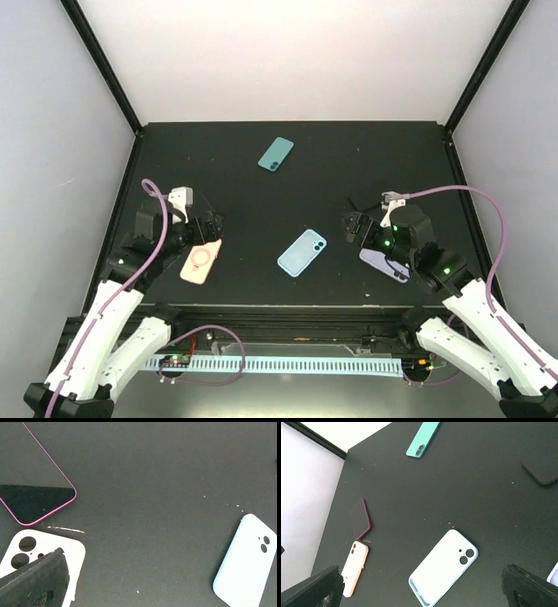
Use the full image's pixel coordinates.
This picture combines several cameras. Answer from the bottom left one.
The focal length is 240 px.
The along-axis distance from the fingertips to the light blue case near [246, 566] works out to 20.7 centimeters.
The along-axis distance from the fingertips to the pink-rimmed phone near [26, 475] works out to 18.5 centimeters.
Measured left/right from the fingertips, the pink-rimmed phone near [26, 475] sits 18.2 centimeters to the left.
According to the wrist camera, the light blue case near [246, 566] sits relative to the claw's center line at 20.5 centimeters down.
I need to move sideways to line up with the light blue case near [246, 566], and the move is 10.9 centimeters to the right.
